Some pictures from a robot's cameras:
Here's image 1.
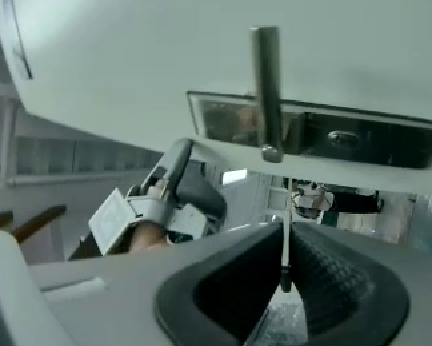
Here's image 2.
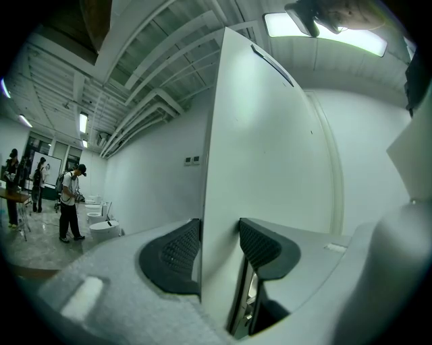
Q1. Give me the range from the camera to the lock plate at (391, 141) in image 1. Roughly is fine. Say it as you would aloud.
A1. Six inches.

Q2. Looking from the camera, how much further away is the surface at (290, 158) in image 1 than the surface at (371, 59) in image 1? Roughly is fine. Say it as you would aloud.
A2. Five inches.

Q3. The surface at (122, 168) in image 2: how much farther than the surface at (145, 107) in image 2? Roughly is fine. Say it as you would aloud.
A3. Thirty-three inches.

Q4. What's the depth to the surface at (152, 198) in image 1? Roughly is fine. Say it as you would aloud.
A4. Ten inches.

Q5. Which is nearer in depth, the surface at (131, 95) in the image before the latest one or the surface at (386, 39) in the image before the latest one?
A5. The surface at (386, 39) in the image before the latest one.

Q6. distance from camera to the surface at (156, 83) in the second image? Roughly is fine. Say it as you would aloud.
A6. Forty inches.

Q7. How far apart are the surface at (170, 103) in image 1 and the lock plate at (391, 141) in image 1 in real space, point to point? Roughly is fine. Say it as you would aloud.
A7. Eleven inches.

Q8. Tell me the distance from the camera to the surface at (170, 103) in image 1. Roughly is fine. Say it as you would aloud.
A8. Eleven inches.

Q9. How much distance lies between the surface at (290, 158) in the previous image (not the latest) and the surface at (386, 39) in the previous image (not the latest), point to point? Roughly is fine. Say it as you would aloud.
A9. Seven inches.

